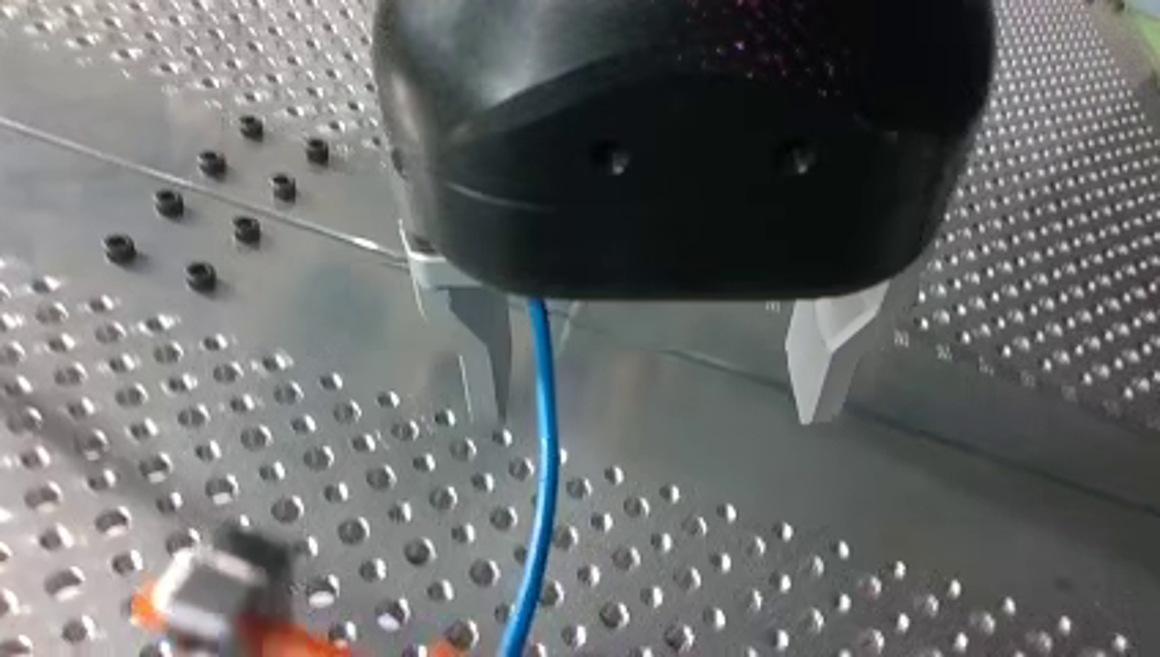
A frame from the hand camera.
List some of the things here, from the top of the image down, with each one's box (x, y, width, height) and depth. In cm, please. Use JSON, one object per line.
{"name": "small black screw", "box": [238, 115, 27, 25], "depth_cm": 35.5}
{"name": "small black screw", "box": [306, 137, 25, 30], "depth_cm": 35.4}
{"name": "small black screw", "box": [197, 151, 30, 27], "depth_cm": 33.3}
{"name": "small black screw", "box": [271, 172, 27, 31], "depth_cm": 33.8}
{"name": "small black screw", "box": [153, 189, 30, 30], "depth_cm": 31.1}
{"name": "small black screw", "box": [233, 216, 27, 30], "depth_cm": 31.2}
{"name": "small black screw", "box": [104, 235, 33, 31], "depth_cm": 29.0}
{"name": "small black screw", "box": [186, 263, 30, 30], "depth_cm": 29.1}

